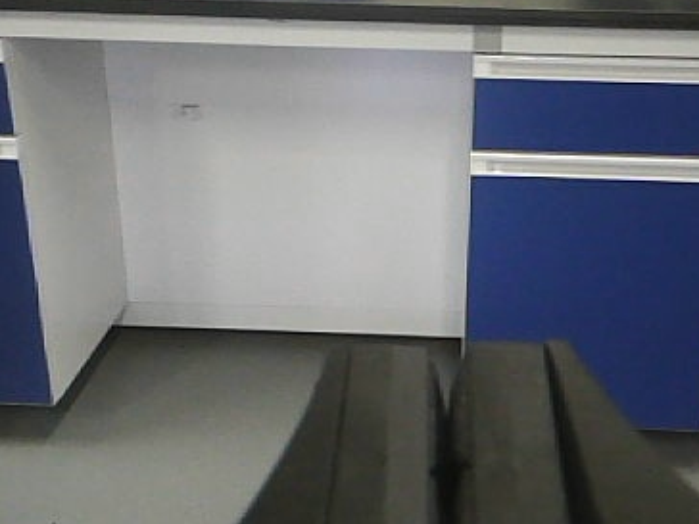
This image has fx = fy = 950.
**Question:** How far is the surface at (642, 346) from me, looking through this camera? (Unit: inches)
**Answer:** 57

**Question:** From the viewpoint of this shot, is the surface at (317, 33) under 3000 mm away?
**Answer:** Yes.

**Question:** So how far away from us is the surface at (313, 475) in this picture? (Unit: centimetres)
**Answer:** 9

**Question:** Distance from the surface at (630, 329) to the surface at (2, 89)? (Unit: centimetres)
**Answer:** 99

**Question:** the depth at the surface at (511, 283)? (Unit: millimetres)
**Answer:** 1436

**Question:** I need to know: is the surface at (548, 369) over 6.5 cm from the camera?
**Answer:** Yes.

